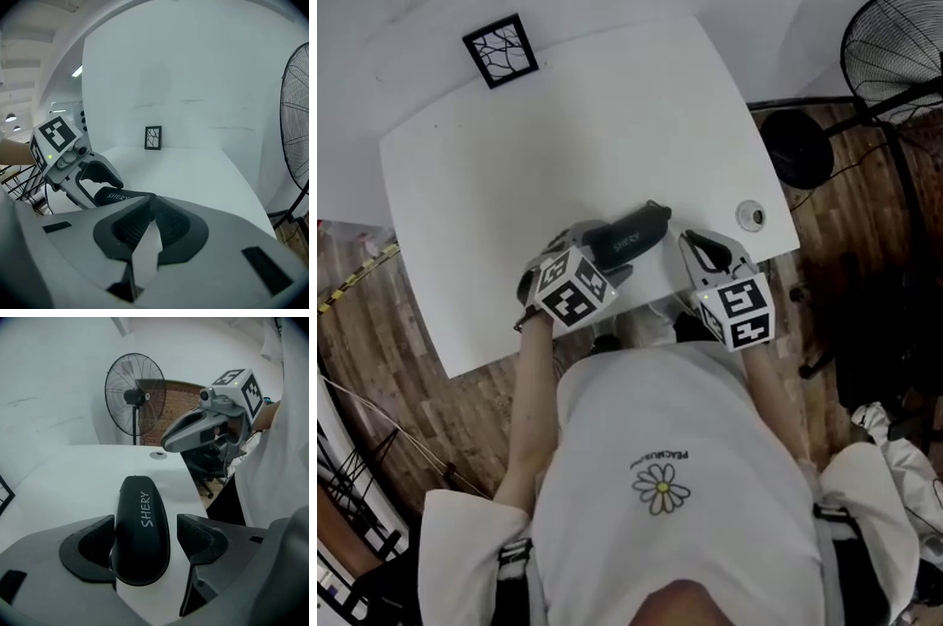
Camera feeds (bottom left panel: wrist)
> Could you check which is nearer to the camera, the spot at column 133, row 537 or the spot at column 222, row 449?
The spot at column 133, row 537, it seems.
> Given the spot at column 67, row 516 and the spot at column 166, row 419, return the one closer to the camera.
Should be the spot at column 67, row 516.
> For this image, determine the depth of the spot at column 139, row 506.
It's roughly 11.4 cm from the lens.
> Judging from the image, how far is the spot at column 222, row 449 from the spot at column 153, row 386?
I get 100.0 cm.
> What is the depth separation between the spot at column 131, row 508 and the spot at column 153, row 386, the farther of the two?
Around 60.5 cm, I think.
